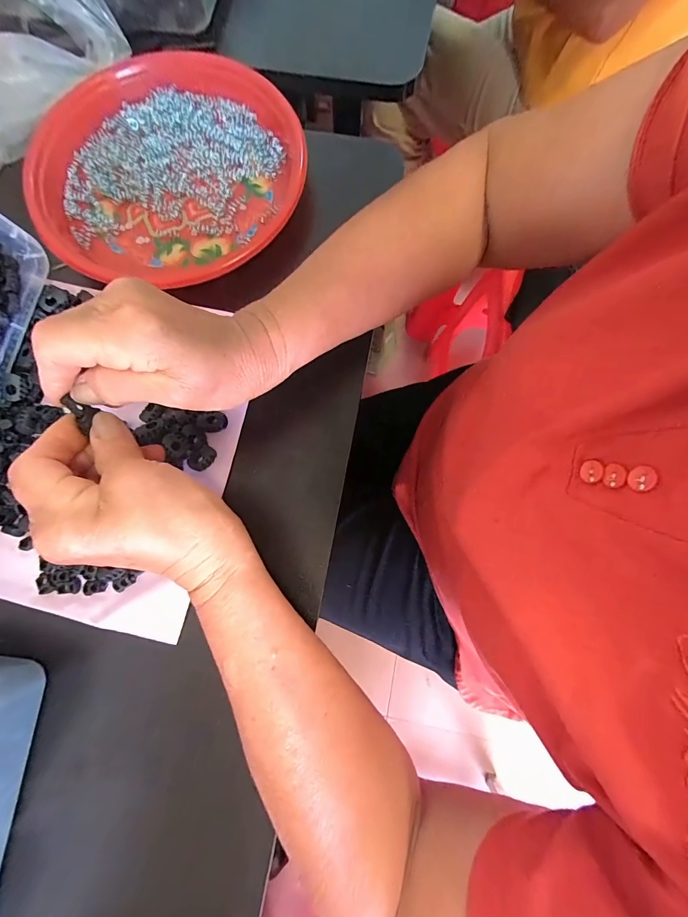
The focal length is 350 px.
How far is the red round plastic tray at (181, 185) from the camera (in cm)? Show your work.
Endpoints: (22, 169), (307, 169)
Actual size ≈ 25.6 cm
Apparent size = 307 - 22 = 285 px
Distance from the camera = focal length × actual size / apparent size = 350 × 25.6 / 285 = 31.4 cm
